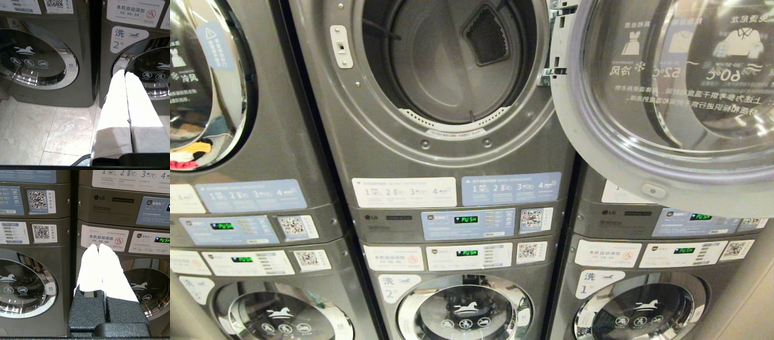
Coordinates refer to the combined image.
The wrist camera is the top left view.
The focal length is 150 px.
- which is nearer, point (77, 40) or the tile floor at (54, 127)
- Should be point (77, 40).
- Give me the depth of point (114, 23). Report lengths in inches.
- Looks like 23.5 inches.
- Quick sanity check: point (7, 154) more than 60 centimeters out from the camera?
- Yes.
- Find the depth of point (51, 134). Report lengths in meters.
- Roughly 1.258 meters.
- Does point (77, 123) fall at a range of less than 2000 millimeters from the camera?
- Yes.
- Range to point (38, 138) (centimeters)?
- Approximately 125.4 centimeters.
